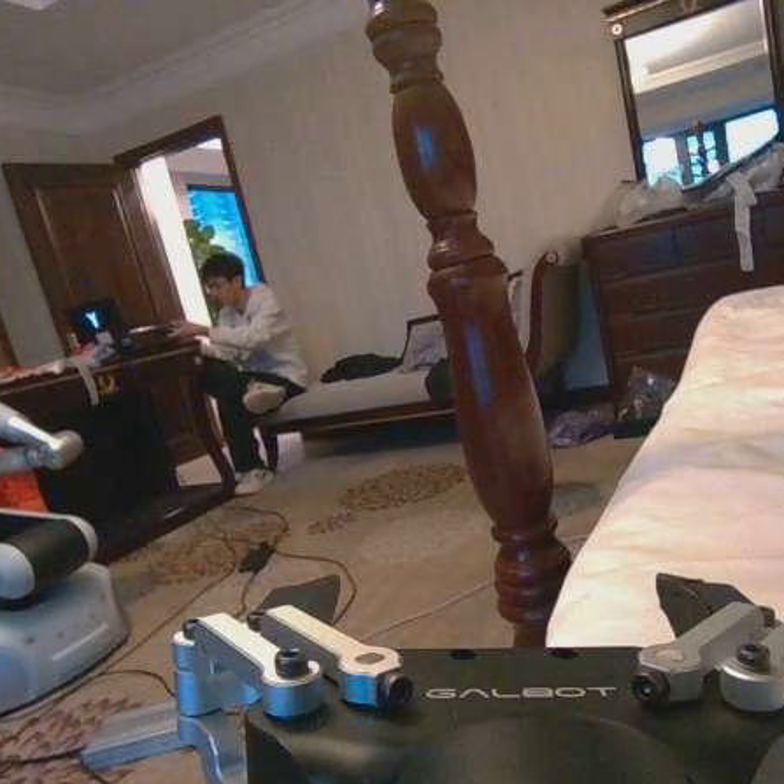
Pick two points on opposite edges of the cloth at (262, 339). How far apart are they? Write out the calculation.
Actual size ≈ 39.6 cm
Endpoints: (253, 371), (276, 299)
Size in pixels = √((276 - 253)² + (371 - 299)²) = 76 px
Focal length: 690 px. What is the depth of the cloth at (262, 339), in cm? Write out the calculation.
Distance = focal length · actual size / size in pixels = 690 · 39.6 / 76 = 359.5 cm
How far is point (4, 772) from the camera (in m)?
1.506
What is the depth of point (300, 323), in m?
4.393
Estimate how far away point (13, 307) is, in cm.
418.6
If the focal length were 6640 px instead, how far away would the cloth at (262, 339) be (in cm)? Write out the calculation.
Distance = focal length · actual size / size in pixels = 6640 · 39.6 / 76 = 3459.8 cm
